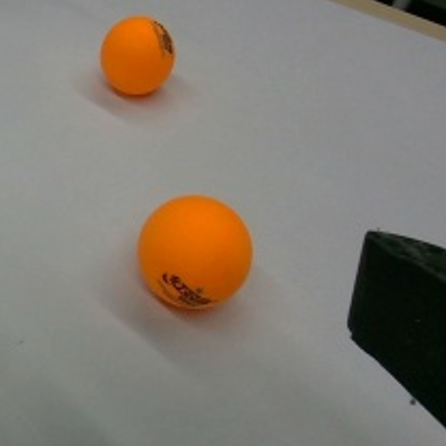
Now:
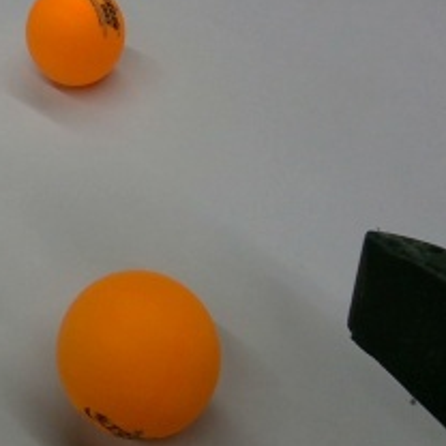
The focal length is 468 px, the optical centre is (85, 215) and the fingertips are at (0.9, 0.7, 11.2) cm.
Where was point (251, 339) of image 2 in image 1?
[268, 267]
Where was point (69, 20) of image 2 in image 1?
[136, 43]
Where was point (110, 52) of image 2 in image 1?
[165, 70]
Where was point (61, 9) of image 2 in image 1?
[130, 35]
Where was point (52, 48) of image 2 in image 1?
[120, 63]
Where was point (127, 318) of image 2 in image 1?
[193, 217]
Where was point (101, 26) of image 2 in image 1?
[160, 50]
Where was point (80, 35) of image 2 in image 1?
[143, 55]
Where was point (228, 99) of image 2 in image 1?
[249, 115]
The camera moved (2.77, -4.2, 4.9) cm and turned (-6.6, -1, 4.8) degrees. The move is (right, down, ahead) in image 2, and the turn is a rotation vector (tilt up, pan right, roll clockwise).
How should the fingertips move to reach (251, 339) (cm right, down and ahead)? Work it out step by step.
In image 1: (268, 267)
Lens distortion: small
With the camera's turn undone = (268, 267) rotated by (6.6, 1, -4.8) degrees = (278, 197)
Shift in y = 197 − 339 = -142 px
Pixels from centre = 197 − 215 = -18 px
Depth = (focal length × move down − pixels from centre × move ahead) ÷ shift = (468 × (-4.2) − (-18) × 4.9) ÷ (-142) = (-1965.6 − (-88.2)) ÷ (-142) = -1877.4 ÷ (-142) = 13.2 cm
Right of the camera = (x − centre x) × depth ÷ focal length = (251 − 85) × 13.2 ÷ 468 = 4.7 cm
Down from the camera = (y − centre y) × depth ÷ focal length = (339 − 215) × 13.2 ÷ 468 = 3.5 cm
From the fingertips = (right, down, depth) − fingertips = (4.7, 3.5, 13.2) − (0.9, 0.7, 11.2) = (3.8, 2.8, 2.0) cm
Would closing now pinch that exact spot? no
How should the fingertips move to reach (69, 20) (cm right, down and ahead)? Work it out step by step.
In image 1: (136, 43)
Lens distortion: small
With the camera's turn undone = (136, 43) rotated by (6.6, 1, -4.8) degrees = (129, -26)
Shift in x = 129 − 69 = 60 px
Pixels from centre = 129 − 85 = 44 px
Depth = (focal length × move right − pixels from centre × move ahead) ÷ shift = (468 × 2.77 − 44 × 4.9) ÷ 60 = (1296.36 − 215.6) ÷ 60 = 1080.76 ÷ 60 = 18.0 cm
Right of the camera = (x − centre x) × depth ÷ focal length = (69 − 85) × 18.0 ÷ 468 = -0.6 cm
Down from the camera = (y − centre y) × depth ÷ focal length = (20 − 215) × 18.0 ÷ 468 = -7.5 cm
From the fingertips = (right, down, depth) − fingertips = (-0.6, -7.5, 18.0) − (0.9, 0.7, 11.2) = (-1.5, -8.2, 6.8) cm
Would closing now pinch that exact spot? no
